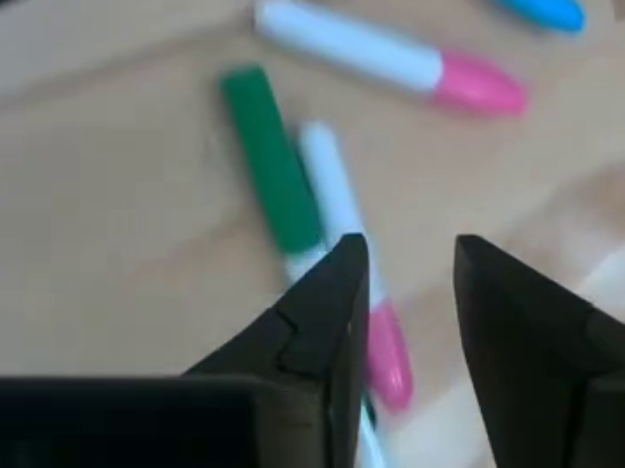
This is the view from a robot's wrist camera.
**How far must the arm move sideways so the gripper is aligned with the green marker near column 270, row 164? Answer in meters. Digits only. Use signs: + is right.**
-0.032

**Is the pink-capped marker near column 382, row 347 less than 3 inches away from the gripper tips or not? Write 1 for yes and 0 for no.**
1

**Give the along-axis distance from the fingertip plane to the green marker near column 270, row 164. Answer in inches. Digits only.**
1.2

